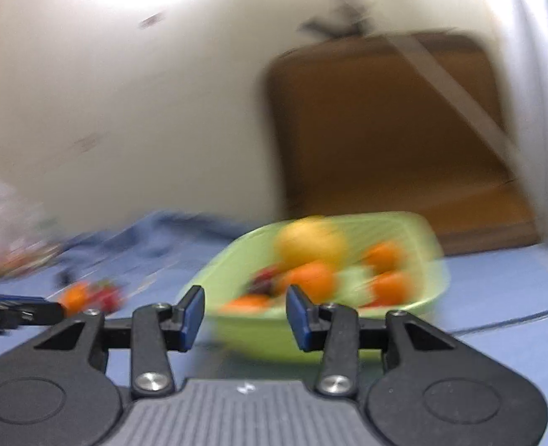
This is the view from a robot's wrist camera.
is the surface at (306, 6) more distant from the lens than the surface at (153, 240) Nope.
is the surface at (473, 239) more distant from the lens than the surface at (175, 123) Nope.
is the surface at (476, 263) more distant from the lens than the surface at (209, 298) Yep.
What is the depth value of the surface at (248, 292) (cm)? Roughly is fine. 29 centimeters.
